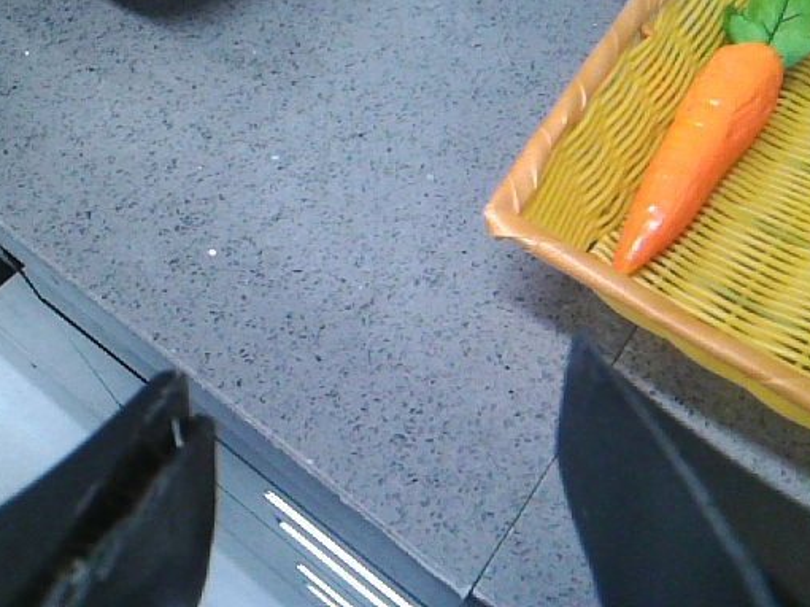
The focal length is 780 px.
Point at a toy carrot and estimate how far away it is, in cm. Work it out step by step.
Position in the image: (728, 105)
Edges: (690, 87), (758, 131)
Size in pixels = √((758 − 690)² + (131 − 87)²) = 81 px
Physical size ≈ 3.6 cm
Distance = focal length × physical size ÷ size in pixels = 780 × 3.6 ÷ 81 = 34.7 cm
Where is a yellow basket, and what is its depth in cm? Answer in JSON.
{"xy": [763, 293], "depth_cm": 34.3}
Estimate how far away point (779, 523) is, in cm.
7.1
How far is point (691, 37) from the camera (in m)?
0.399
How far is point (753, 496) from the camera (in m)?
0.076
